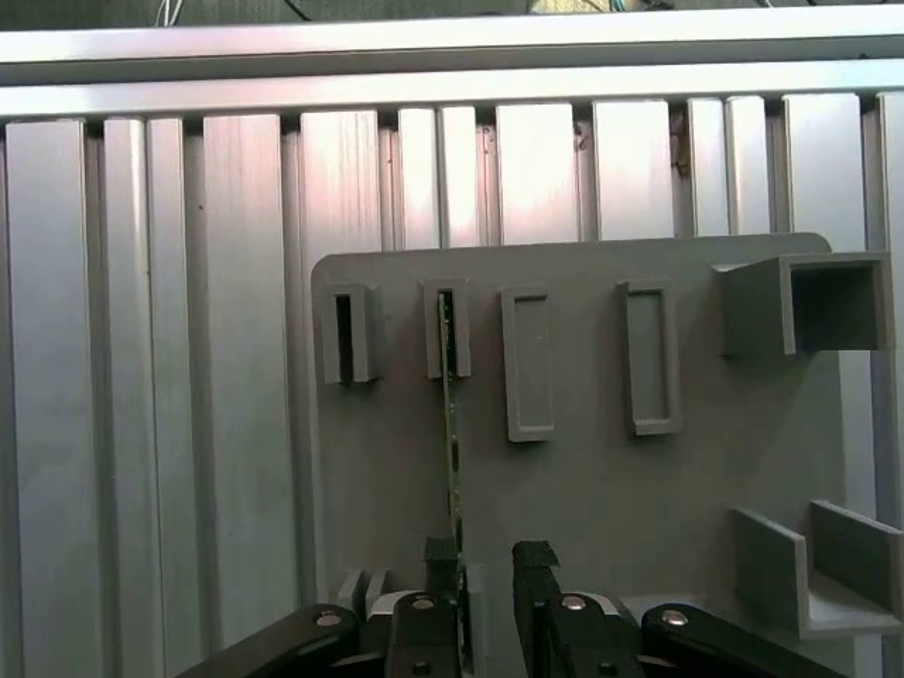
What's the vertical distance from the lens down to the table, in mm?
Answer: 225 millimeters
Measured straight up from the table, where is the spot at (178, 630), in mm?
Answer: 0 millimeters
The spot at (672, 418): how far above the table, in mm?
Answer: 19 millimeters
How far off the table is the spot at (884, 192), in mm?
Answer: 0 millimeters
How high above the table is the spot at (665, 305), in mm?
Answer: 19 millimeters
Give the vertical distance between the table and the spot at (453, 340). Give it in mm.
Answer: 27 millimeters
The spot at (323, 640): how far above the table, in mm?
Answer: 125 millimeters
